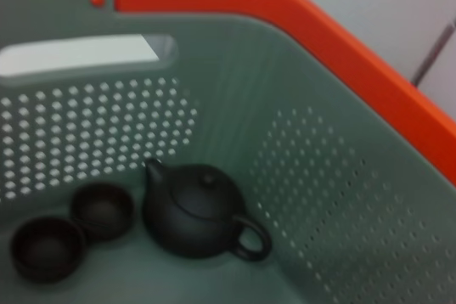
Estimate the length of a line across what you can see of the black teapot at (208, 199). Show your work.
Physical size ≈ 7.1 cm
Edge pixels: (205, 256), (210, 166)
Size in the image = √((210 - 205)² + (256 - 166)²) = 90 px
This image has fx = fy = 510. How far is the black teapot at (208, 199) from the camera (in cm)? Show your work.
Distance from the camera = focal length · physical size / size in the image = 510 · 7.1 / 90 = 40.2 cm
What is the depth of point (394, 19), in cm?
38.1
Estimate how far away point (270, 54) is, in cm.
36.5
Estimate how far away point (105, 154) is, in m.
0.38
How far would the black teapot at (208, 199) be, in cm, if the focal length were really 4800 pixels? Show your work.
Distance from the camera = focal length · physical size / size in the image = 4800 · 7.1 / 90 = 378.7 cm
